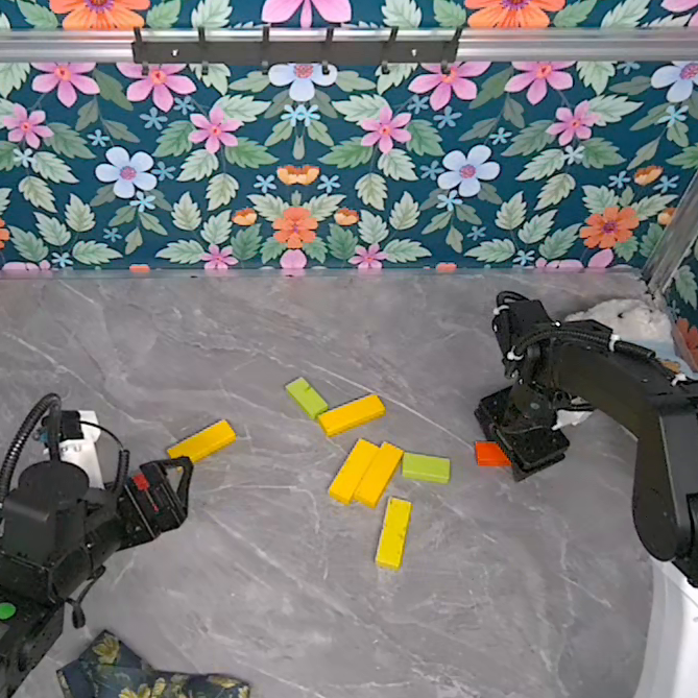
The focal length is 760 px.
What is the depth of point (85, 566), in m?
0.67
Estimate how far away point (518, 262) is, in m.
1.26
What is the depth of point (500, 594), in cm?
90.0
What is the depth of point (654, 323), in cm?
102.6
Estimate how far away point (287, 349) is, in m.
1.14
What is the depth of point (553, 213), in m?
1.18
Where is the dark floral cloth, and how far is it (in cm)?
(109, 676), 80.7 cm
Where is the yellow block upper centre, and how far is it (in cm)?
(365, 410), 105.6 cm
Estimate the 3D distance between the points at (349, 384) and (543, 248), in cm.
42.2
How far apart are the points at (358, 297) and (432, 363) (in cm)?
15.8
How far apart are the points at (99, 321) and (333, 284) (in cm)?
37.1
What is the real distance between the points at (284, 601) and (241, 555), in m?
0.08
